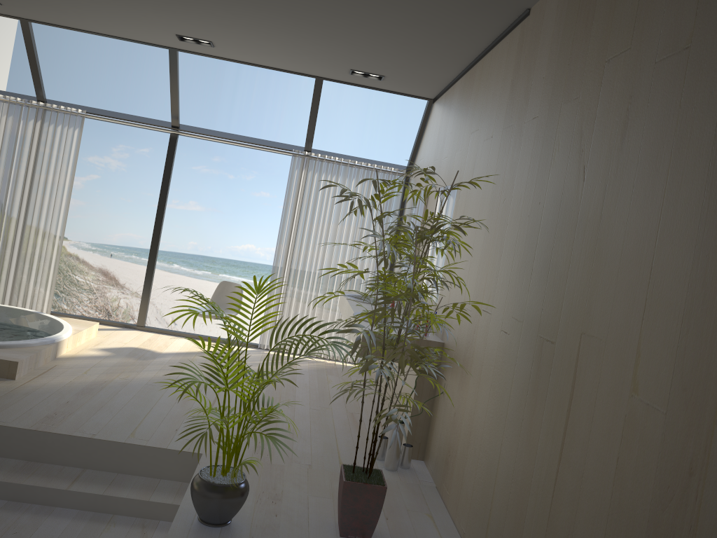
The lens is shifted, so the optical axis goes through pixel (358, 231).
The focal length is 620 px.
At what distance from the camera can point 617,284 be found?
6.53ft

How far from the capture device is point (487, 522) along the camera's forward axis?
272 cm

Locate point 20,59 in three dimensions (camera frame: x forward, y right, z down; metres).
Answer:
(14.04, -7.65, -3.89)

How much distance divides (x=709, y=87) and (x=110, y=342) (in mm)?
5267

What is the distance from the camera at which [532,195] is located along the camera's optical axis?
113 inches

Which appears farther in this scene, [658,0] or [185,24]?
[185,24]

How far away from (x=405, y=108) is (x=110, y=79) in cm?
752

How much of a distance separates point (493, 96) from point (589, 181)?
1676 millimetres

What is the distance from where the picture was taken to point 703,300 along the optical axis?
1.56 m

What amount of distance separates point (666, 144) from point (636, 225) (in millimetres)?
260

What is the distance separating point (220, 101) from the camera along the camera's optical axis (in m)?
16.4

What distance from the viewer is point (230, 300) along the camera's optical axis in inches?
241

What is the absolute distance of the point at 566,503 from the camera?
2068 mm

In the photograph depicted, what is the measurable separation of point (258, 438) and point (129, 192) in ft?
43.2

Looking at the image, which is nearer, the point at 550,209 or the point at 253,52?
the point at 550,209

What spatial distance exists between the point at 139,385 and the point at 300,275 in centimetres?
225

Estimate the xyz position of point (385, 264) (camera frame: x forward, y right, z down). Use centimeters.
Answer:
(278, 12, 15)

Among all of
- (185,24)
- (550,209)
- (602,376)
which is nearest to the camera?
(602,376)

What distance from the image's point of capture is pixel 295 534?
2.77 m

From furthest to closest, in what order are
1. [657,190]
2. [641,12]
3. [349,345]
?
[349,345]
[641,12]
[657,190]

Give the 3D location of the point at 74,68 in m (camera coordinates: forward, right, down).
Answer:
(14.82, -6.79, -3.91)

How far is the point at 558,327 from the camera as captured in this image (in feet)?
7.75

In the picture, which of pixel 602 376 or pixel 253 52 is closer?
pixel 602 376
